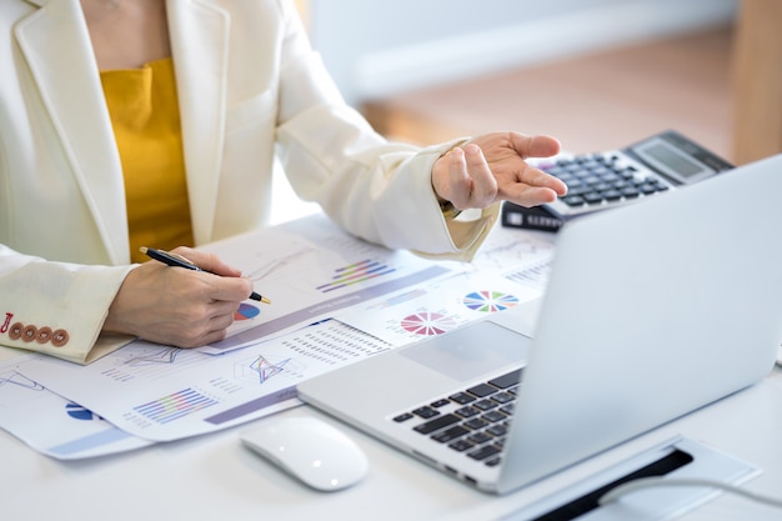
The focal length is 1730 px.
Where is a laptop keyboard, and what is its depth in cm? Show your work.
Location: (470, 419)
Opposite edges: (395, 421), (512, 407)
Span in the image = sqrt((512 - 395)**2 + (421 - 407)**2) = 118 px
Actual span ~ 8.5 cm
Depth = focal length * actual span / span in the image = 1730 * 8.5 / 118 = 124.6 cm
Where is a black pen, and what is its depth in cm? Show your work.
Location: (186, 265)
Opposite edges: (141, 246), (270, 301)
Span in the image = sqrt((270 - 141)**2 + (301 - 246)**2) = 140 px
Actual span ~ 11.4 cm
Depth = focal length * actual span / span in the image = 1730 * 11.4 / 140 = 140.9 cm
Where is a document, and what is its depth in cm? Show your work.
Location: (200, 380)
Opposite edges: (30, 380), (390, 347)
Span in the image = sqrt((390 - 30)**2 + (380 - 347)**2) = 362 px
Actual span ~ 28.0 cm
Depth = focal length * actual span / span in the image = 1730 * 28.0 / 362 = 133.8 cm
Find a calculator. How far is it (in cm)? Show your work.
Location: (630, 173)
Opposite edges: (545, 205), (725, 160)
Span in the image = sqrt((725 - 545)**2 + (205 - 160)**2) = 186 px
Actual span ~ 18.2 cm
Depth = focal length * actual span / span in the image = 1730 * 18.2 / 186 = 169.3 cm
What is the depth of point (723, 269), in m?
1.208
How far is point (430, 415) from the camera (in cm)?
125.2
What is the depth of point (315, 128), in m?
1.721
